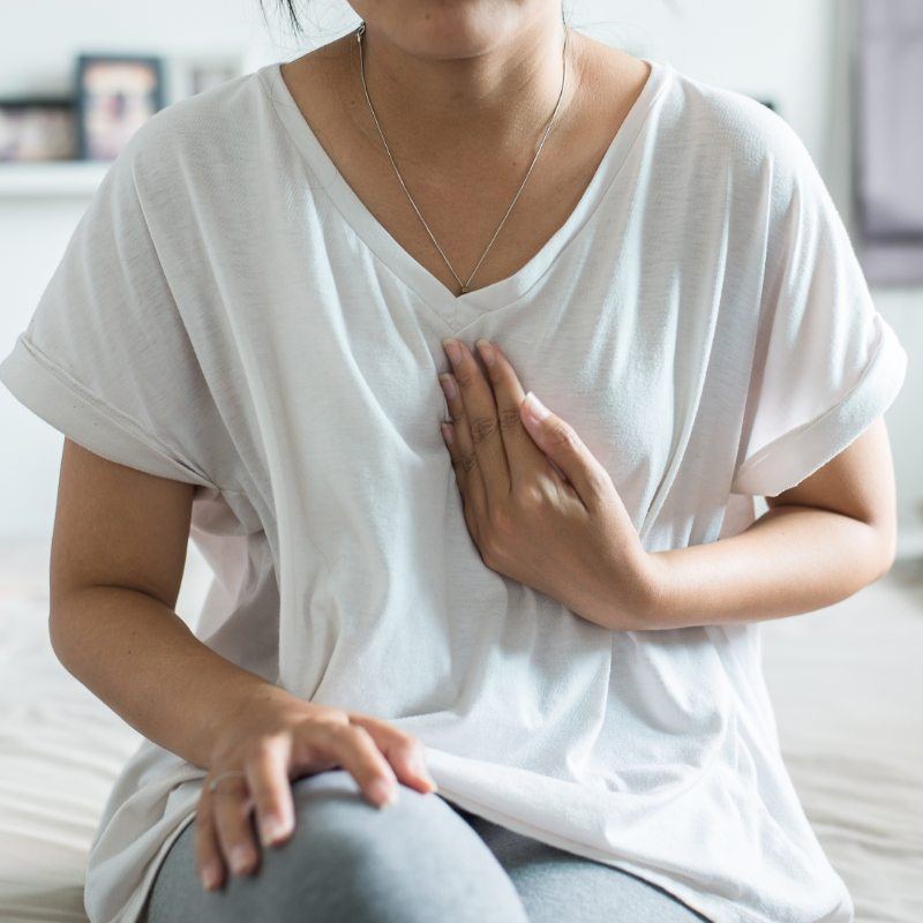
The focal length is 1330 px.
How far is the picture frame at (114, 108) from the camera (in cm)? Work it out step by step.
Edges: (105, 54), (105, 162)
Actual size ≈ 21.5 cm
Size in the image = 162 - 54 = 108 px
Depth = focal length · actual size / size in the image = 1330 · 21.5 / 108 = 264.8 cm
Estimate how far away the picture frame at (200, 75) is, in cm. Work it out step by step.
Edges: (167, 77), (244, 70)
Actual size ≈ 15.9 cm
Size in the image = √((244 - 167)² + (77 - 70)²) = 77 px
Depth = focal length · actual size / size in the image = 1330 · 15.9 / 77 = 274.6 cm
